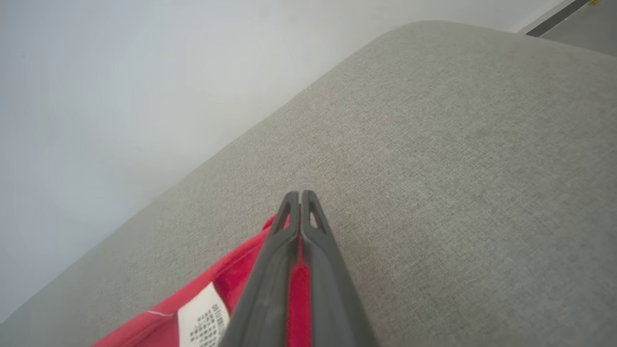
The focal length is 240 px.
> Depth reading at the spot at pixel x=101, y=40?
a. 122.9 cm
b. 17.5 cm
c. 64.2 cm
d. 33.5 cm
d. 33.5 cm
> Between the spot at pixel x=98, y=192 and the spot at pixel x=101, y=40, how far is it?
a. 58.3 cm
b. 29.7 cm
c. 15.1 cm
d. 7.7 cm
b. 29.7 cm
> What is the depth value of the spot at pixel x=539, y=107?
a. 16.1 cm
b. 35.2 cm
a. 16.1 cm
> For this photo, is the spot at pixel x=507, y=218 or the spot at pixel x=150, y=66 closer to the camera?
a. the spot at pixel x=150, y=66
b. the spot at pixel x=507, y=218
b. the spot at pixel x=507, y=218
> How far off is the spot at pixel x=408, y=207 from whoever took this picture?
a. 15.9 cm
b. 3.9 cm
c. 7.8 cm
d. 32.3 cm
a. 15.9 cm
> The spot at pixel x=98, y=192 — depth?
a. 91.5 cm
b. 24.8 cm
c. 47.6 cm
c. 47.6 cm
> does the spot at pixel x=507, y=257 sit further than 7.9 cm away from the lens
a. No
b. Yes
b. Yes
